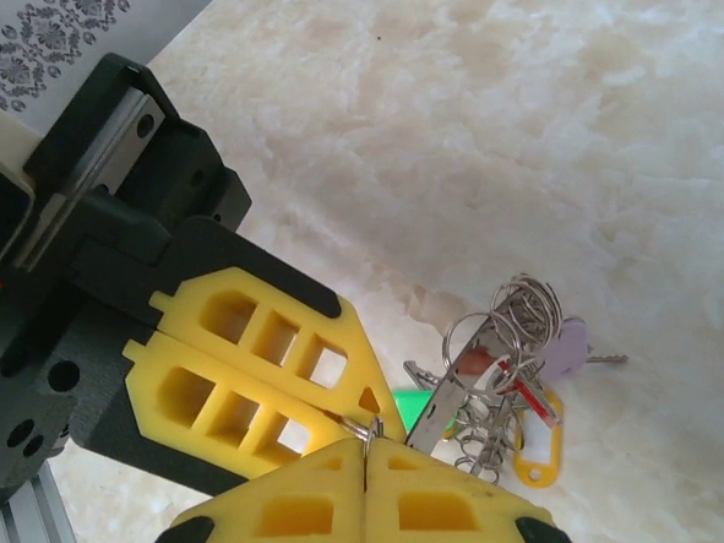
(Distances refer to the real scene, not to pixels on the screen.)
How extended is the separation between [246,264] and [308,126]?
0.342m

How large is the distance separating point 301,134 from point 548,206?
0.223m

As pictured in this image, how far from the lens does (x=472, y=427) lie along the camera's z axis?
25.4cm

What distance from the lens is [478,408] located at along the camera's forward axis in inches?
10.20

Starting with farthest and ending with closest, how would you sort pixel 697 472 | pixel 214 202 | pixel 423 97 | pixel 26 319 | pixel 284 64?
pixel 284 64 > pixel 423 97 > pixel 697 472 > pixel 214 202 > pixel 26 319

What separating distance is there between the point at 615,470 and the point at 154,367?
220 mm

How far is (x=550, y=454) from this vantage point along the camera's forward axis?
0.239 m

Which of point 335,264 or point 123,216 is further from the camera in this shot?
point 335,264

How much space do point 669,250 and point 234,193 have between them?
9.29 inches

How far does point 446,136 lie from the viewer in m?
0.360

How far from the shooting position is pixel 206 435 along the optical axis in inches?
3.94

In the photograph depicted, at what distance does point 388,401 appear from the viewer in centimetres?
11.5

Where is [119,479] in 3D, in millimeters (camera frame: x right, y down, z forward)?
(-169, 145, 330)

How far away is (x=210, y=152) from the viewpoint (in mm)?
139

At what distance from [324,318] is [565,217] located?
23.0 centimetres

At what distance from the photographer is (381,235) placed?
341mm

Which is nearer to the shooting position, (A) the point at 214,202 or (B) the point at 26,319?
(B) the point at 26,319

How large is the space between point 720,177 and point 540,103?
123mm

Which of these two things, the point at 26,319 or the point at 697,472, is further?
the point at 697,472

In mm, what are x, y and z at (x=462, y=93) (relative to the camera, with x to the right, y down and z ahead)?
(77, -137, 374)

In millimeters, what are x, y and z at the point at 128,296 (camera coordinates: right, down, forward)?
(-48, 5, 99)

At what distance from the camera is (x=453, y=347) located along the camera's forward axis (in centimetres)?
28.4

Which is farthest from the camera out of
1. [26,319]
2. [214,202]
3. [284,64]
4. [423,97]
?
[284,64]
